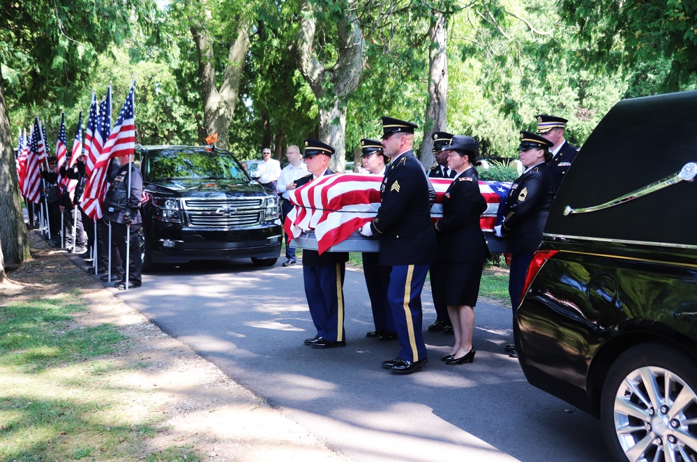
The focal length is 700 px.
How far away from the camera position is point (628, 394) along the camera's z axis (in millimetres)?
3645

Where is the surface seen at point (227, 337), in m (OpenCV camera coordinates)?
(-1.27, 1.12, 7.32)

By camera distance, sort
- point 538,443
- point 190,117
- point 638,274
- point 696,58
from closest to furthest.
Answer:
point 638,274, point 538,443, point 696,58, point 190,117

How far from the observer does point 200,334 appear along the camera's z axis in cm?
744

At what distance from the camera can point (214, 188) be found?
11930 mm

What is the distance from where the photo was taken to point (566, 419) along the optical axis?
16.0 feet

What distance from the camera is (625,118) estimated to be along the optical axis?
4.07 meters

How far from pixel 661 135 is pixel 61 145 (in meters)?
14.6

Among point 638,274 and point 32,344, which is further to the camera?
point 32,344

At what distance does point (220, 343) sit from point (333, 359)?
133 centimetres

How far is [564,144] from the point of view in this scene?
22.9 feet

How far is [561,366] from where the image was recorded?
405 cm

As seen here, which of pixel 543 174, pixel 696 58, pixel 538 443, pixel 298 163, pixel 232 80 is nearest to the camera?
pixel 538 443

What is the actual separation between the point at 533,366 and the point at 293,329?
383cm

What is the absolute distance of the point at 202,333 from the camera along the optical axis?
24.5ft

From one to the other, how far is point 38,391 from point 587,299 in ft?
13.6

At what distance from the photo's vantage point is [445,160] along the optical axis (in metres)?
8.15

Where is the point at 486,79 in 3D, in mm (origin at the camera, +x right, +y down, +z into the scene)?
(3985, -4377, 20109)

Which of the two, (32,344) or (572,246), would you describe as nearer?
(572,246)

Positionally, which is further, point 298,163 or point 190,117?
point 190,117

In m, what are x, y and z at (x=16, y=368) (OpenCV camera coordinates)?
(-2.91, 1.20, 6.11)

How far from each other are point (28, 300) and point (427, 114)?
1168cm

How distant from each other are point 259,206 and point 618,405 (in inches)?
351
